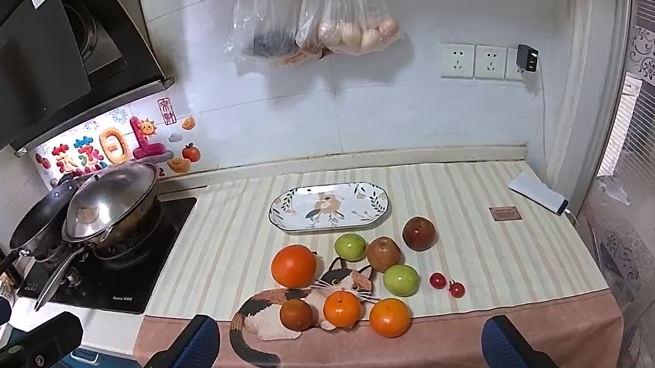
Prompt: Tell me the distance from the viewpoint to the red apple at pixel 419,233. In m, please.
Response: 0.599 m

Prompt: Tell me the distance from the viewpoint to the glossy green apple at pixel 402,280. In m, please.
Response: 0.533 m

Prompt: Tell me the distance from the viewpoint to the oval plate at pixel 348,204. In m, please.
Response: 0.749 m

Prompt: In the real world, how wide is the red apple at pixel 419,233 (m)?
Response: 0.067 m

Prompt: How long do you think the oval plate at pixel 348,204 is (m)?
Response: 0.280 m

